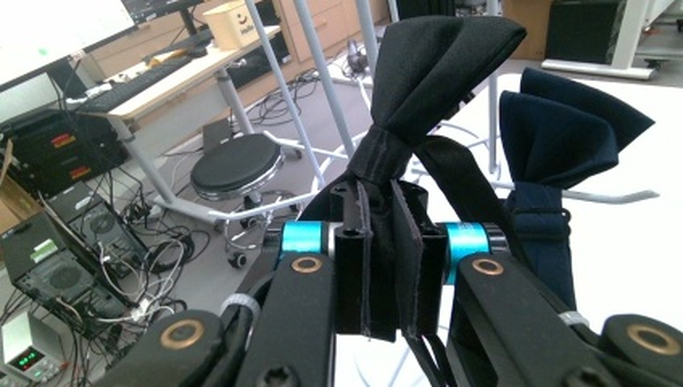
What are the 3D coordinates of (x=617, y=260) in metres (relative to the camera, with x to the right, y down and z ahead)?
(0.269, 0.066, 0.338)

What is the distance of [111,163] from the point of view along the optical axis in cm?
232.8

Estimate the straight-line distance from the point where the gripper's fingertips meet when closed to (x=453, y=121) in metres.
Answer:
0.55

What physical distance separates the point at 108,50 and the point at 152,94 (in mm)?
1083

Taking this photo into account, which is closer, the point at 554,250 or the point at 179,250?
the point at 554,250

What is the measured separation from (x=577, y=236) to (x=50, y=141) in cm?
266.7

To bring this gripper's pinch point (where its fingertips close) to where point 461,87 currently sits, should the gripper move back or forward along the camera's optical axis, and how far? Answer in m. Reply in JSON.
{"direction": "back", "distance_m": 0.018}

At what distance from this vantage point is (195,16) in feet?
5.48

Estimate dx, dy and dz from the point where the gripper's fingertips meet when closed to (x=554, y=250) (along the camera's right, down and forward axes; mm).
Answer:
(73, 15, 20)

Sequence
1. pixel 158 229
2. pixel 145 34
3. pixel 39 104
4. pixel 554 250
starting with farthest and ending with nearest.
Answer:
pixel 39 104 → pixel 145 34 → pixel 158 229 → pixel 554 250

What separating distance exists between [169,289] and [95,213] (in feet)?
1.32

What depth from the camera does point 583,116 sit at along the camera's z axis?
0.13 metres

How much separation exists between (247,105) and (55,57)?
1448mm

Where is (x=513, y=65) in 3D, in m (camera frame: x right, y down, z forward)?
(1.017, -0.758, 2.063)

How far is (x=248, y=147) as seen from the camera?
3.883 ft

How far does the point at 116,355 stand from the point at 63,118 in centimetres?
162.2

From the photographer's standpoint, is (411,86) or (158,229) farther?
(158,229)

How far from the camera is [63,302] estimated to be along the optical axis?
45.22 inches

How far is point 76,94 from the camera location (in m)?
1.33

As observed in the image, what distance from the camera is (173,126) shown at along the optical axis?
166.7cm

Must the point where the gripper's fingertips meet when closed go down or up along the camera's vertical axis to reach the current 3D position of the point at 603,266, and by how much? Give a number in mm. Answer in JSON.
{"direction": "down", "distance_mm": 64}

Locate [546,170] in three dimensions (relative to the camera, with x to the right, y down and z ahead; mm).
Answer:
(87, -10, 147)

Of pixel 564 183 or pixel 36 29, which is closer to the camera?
pixel 564 183

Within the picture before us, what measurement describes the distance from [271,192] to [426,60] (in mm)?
1536

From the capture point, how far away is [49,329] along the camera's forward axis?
4.196ft

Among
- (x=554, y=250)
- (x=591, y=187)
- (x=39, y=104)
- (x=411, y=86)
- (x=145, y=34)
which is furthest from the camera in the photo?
(x=39, y=104)

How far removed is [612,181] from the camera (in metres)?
0.41
